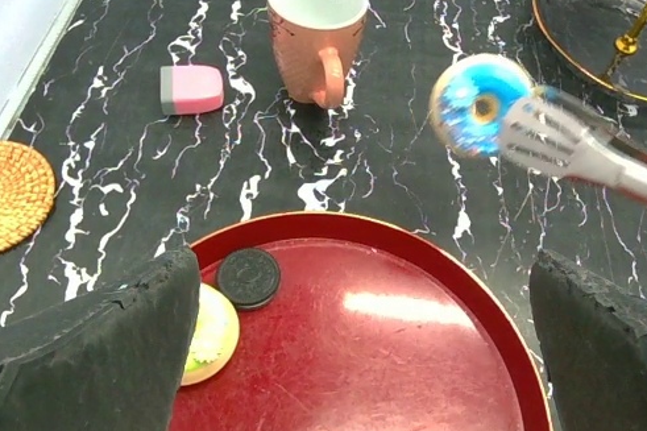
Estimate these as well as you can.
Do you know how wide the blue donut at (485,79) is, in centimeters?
4.9 centimeters

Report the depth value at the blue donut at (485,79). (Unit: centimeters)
37.5 centimeters

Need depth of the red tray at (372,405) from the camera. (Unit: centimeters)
38.3 centimeters

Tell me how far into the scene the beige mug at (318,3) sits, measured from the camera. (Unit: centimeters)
45.8 centimeters

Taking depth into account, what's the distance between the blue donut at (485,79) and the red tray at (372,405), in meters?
0.230 meters

